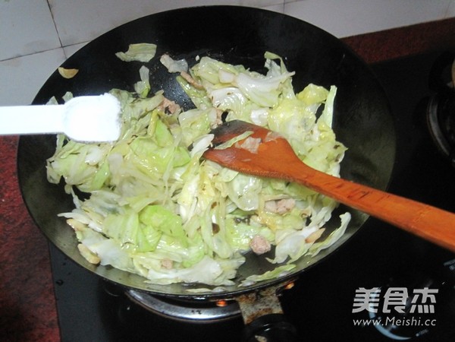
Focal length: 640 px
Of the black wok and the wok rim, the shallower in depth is the wok rim.
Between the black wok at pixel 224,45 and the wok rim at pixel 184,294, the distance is 10.5 inches.
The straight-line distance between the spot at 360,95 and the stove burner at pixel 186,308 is 9.5 inches.
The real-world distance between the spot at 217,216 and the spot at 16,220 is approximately 7.6 inches.
